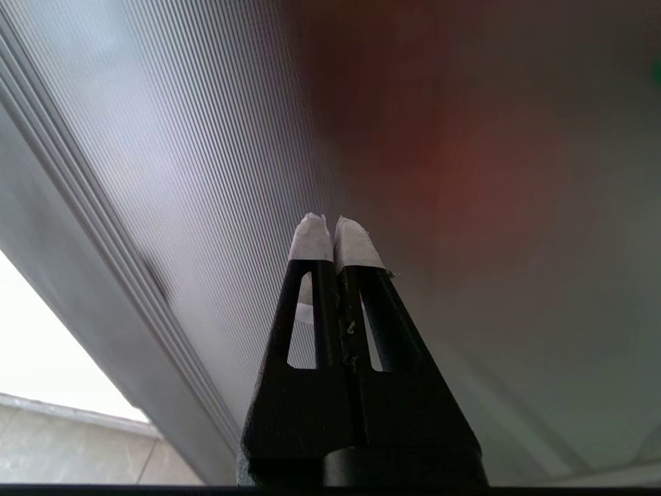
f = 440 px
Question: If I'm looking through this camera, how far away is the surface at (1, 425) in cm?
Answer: 152 cm

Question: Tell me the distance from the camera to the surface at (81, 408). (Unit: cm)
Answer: 144 cm

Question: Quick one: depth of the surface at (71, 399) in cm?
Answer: 139 cm

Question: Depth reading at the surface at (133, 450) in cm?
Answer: 141 cm

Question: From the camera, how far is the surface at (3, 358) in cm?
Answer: 128 cm

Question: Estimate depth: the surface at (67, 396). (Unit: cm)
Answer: 139 cm

